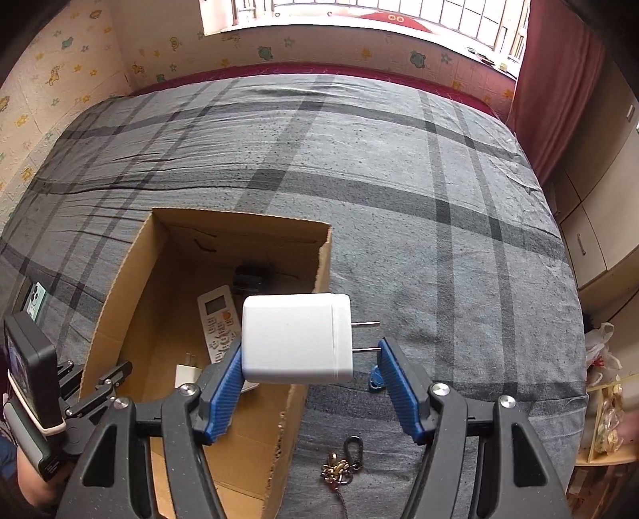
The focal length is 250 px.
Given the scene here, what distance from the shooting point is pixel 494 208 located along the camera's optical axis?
1.248 feet

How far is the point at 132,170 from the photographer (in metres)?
0.451

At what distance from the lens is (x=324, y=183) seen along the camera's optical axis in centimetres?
39.5

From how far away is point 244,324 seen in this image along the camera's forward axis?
10.8 cm

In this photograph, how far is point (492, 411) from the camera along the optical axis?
61 mm

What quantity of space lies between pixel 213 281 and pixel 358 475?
307mm

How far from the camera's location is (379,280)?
1.038 ft

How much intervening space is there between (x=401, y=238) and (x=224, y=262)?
0.251 metres

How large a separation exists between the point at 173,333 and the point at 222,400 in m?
0.262

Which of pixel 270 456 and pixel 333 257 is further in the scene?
pixel 333 257

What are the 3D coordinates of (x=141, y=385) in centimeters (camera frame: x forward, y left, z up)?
(24.5, 23.1, -14.4)

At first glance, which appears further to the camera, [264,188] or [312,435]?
[264,188]

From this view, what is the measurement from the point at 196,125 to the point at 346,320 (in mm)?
672

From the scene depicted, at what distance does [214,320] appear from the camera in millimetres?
274

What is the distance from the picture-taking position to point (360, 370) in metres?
0.267

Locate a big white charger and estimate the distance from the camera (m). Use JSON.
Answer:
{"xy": [296, 337], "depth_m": 0.104}

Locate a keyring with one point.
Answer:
(344, 463)

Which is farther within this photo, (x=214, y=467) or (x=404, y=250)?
(x=404, y=250)

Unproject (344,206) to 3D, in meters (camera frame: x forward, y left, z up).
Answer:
(0.373, -0.047, 0.111)
